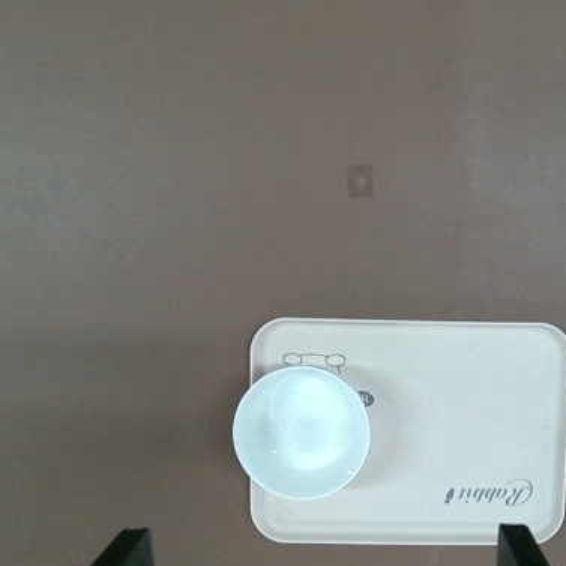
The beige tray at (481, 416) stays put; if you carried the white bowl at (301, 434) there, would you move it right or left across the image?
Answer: right
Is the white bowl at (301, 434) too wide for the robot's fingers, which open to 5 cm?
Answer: yes
